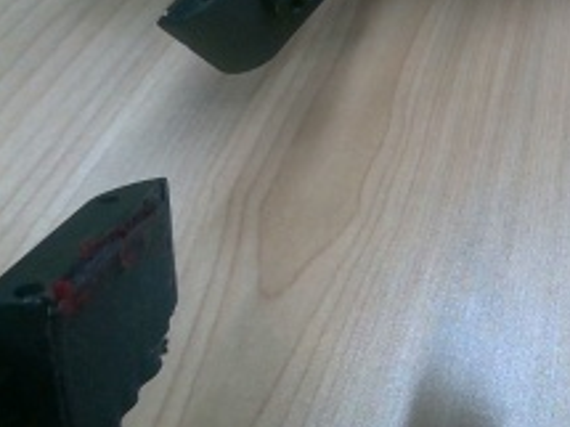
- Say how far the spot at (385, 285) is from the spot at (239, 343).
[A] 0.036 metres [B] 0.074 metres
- A
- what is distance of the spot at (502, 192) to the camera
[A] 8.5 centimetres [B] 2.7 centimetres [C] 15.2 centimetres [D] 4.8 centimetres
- C
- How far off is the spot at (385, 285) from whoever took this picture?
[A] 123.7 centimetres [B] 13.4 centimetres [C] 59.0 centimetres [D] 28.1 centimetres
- B
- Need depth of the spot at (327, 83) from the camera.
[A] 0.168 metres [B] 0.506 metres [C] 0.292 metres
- A
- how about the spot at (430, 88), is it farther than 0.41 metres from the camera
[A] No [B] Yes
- A
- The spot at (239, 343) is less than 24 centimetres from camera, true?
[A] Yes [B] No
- A
